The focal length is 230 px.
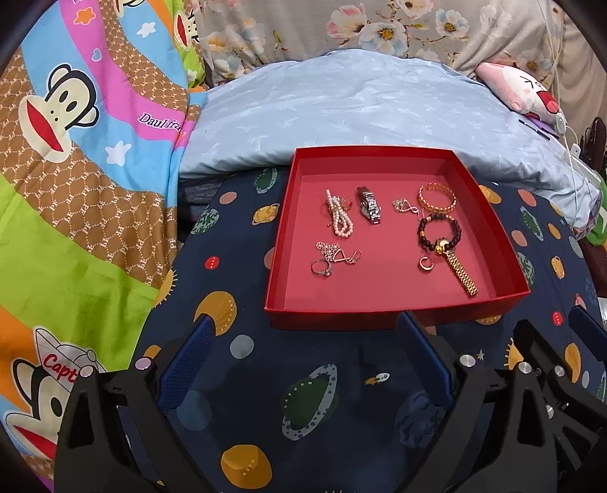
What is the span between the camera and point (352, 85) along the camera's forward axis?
54.1cm

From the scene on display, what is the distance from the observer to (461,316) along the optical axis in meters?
0.17

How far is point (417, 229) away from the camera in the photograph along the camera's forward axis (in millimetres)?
258

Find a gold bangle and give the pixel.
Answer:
[436, 197]

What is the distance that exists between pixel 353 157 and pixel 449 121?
289mm

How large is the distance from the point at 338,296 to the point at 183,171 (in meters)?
0.34

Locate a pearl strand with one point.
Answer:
[340,218]

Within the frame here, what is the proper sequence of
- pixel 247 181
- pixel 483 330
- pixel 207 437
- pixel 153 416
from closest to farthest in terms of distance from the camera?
pixel 153 416, pixel 207 437, pixel 483 330, pixel 247 181

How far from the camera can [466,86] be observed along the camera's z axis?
609 millimetres

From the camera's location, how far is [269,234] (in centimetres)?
28.4

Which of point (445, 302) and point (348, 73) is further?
point (348, 73)

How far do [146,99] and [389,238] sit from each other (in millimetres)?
607

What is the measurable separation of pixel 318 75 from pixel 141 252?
0.78 metres

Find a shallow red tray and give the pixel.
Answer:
[392,314]

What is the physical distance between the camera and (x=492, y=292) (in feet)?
0.62

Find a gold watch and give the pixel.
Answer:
(461,271)

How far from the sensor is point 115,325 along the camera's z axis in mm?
228

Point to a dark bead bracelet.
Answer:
[440,231]

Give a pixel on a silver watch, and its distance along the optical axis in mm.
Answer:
(369, 205), 271 mm

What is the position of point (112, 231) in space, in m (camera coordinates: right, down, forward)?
(-0.288, -0.023, 0.266)

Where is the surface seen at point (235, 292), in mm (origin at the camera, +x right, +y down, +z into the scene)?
(-73, 49, 239)

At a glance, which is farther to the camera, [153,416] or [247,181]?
[247,181]

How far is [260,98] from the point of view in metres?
0.53
